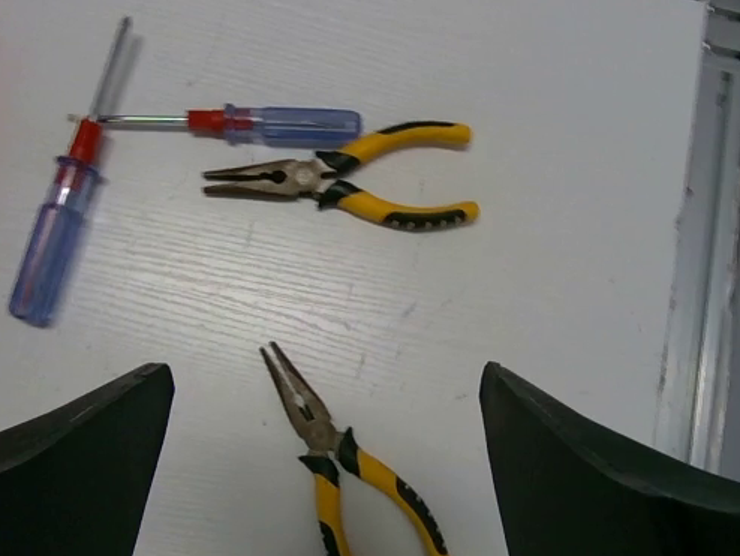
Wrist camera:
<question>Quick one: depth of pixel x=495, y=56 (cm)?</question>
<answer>39.4</answer>
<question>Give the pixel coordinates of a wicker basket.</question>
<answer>not visible</answer>
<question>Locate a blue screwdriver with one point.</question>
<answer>x=57, y=239</answer>
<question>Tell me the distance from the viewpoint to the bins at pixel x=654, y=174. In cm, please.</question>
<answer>can't see any bins</answer>
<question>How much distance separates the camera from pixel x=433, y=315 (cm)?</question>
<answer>35.9</answer>
